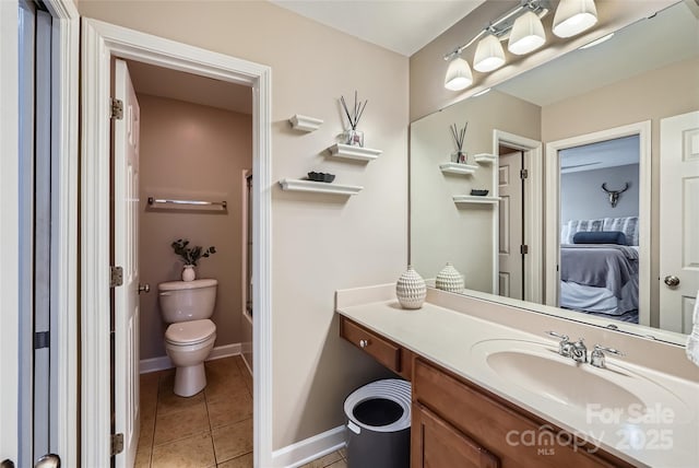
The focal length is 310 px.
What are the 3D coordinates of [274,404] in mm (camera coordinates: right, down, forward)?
(-393, 893, 1626)

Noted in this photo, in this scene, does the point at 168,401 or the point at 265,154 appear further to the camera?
the point at 168,401

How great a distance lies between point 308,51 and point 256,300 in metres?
1.38

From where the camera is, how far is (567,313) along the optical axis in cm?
130

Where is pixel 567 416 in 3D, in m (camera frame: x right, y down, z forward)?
(0.55, 0.46, 0.78)

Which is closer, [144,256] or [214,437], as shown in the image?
[214,437]

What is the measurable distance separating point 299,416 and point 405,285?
92cm

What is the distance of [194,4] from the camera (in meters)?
1.43

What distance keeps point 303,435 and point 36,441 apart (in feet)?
3.67

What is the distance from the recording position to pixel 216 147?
300cm

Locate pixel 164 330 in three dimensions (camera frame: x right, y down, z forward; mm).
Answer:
(-1678, 876, 2805)

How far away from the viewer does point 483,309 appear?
1.59m

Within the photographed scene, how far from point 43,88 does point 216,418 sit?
6.65 feet

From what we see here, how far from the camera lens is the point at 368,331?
1.54 meters

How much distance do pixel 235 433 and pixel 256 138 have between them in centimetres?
179

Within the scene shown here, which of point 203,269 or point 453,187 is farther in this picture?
point 203,269

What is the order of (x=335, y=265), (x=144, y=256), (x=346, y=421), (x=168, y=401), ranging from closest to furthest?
1. (x=346, y=421)
2. (x=335, y=265)
3. (x=168, y=401)
4. (x=144, y=256)

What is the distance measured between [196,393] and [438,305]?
1.97m

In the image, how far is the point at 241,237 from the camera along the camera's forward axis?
3.13 metres

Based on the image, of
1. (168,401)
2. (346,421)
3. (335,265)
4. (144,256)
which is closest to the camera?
(346,421)

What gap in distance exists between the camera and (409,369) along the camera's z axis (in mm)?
1271

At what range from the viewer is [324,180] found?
1.68 metres

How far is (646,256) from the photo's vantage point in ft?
3.63
